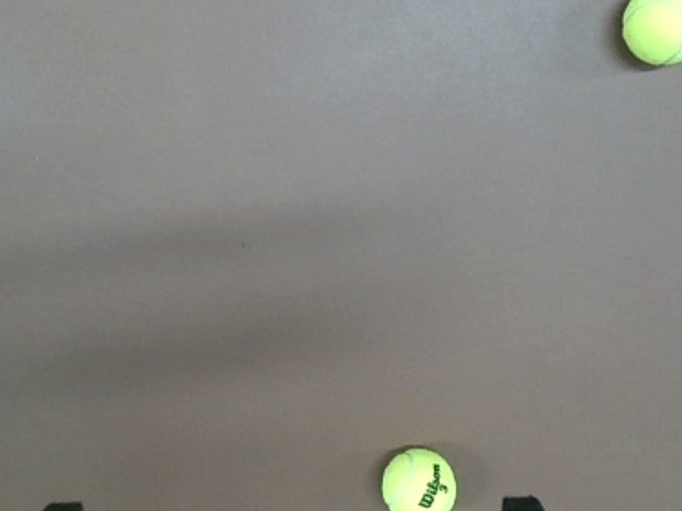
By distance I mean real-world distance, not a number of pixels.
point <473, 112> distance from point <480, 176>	0.056 m
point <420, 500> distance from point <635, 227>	0.313 m
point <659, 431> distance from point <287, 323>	0.371 m
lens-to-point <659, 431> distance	0.674 m
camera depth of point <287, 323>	0.662 m
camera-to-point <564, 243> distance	0.638 m
